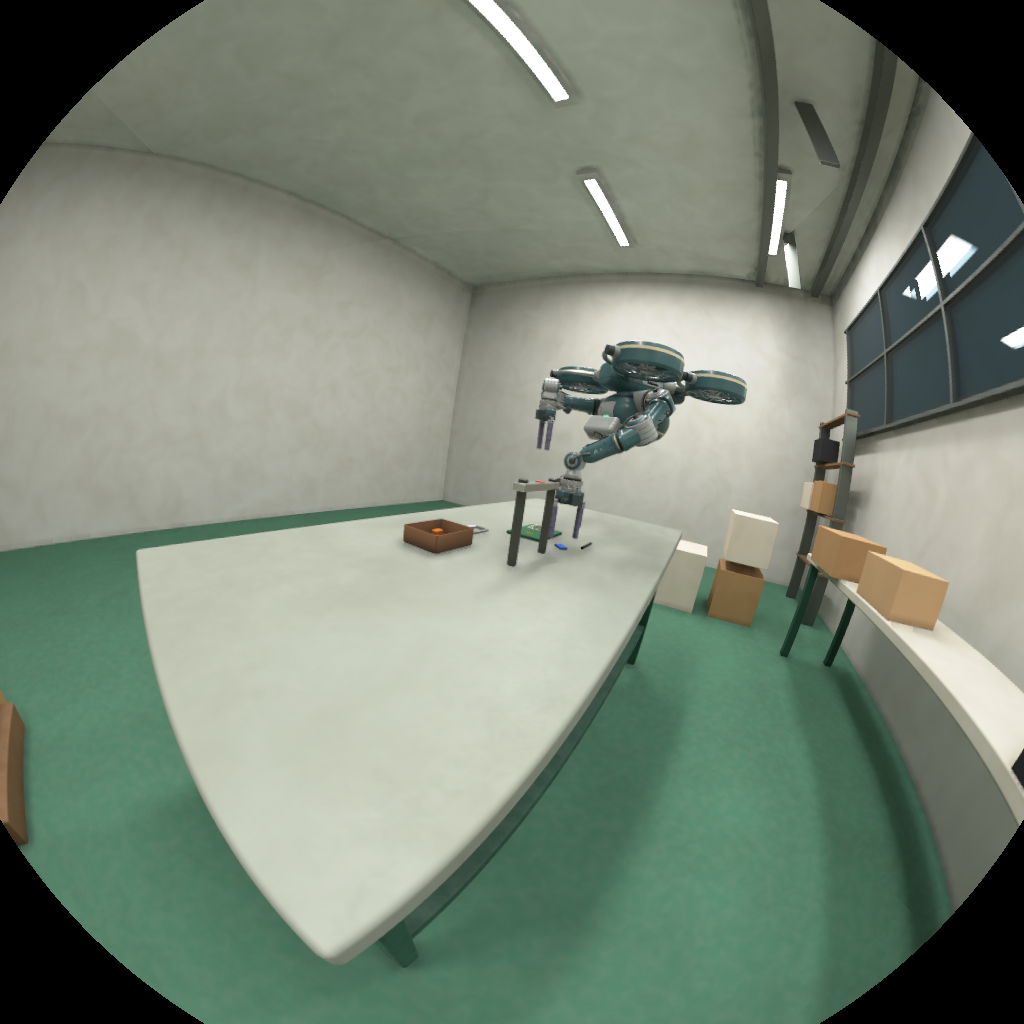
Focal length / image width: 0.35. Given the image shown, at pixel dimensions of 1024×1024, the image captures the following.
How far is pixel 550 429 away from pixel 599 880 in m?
1.489

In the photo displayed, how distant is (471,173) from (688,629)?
4.640m

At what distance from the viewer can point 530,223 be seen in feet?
11.170

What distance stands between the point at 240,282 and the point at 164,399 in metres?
1.462

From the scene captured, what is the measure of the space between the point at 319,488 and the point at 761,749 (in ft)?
16.089

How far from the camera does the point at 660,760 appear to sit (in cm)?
111.9

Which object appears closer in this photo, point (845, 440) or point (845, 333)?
point (845, 440)

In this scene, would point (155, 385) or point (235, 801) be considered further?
point (155, 385)

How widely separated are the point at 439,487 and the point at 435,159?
4.971 metres

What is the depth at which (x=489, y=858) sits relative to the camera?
52.5 cm

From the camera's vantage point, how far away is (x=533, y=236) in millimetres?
3709

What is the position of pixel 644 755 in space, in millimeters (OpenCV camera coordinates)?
(535, 982, 1153)

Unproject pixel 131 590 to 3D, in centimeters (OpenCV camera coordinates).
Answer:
(-251.6, 51.9, 137.5)

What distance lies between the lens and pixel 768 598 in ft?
10.196

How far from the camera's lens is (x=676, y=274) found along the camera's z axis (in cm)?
388.0

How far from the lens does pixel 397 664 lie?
42.8 centimetres

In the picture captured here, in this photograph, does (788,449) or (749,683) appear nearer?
(749,683)

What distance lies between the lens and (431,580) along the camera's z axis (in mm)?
728

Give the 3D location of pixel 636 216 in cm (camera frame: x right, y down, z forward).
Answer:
(137.4, -326.0, 286.1)

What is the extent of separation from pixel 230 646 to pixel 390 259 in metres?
5.425

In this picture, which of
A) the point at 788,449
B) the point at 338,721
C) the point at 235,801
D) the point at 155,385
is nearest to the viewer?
the point at 235,801

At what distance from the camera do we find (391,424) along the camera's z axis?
494.8 centimetres

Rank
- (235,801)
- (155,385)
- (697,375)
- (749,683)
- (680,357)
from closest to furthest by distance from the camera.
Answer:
(235,801), (680,357), (697,375), (749,683), (155,385)
